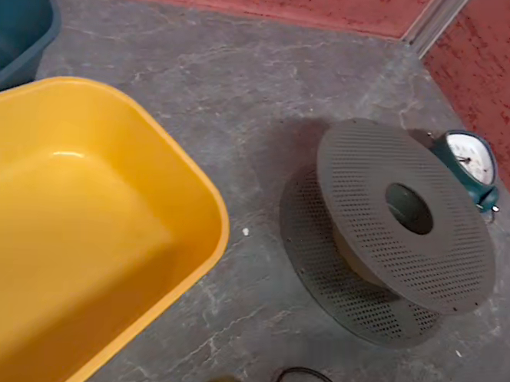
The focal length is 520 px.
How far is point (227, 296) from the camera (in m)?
0.404
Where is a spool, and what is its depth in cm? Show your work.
Pixel: (388, 245)
Endpoints: (318, 149), (442, 316)
Apparent span = √((442 - 318)² + (316 - 149)²) = 208 px
Physical span ≈ 16.3 cm
Depth = focal length × physical span / apparent span = 520 × 16.3 / 208 = 40.8 cm
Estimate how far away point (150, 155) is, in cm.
38.1
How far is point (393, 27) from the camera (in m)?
0.858
